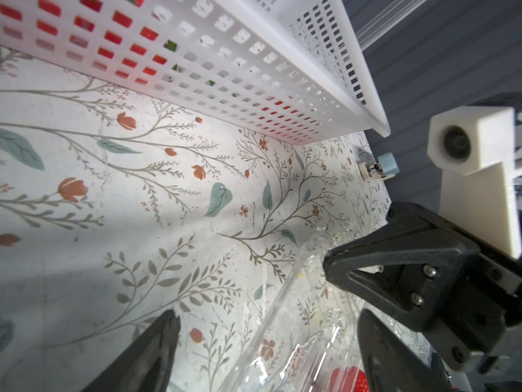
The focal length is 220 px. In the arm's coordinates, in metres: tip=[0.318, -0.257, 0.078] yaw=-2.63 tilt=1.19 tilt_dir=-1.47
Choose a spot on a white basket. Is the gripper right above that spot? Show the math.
White basket: at (217, 57)
Spot straight below the gripper: (193, 326)
Offset right in the image: about -0.048 m, ignoring height (the point only appears right of the landing spot because of the viewpoint)
Offset up in the image: about 0.114 m
Image right, in the arm's axes = (cos(yaw), sin(yaw)) = (cos(-2.63), sin(-2.63)) = (-0.872, -0.490)
Image up, in the arm's axes = (-sin(yaw), cos(yaw)) = (0.490, -0.872)
Move = offset right * image right + offset up * image up = -0.048 * (-0.872, -0.490) + 0.114 * (0.490, -0.872) = (0.098, -0.076) m
Goal = tip + move = (0.318, -0.257) + (0.098, -0.076) = (0.416, -0.333) m
Length of the move = sqrt(0.098^2 + (-0.076)^2) = 0.124 m
Lined up (within 0.02 m)? 0.124 >= 0.02, so no
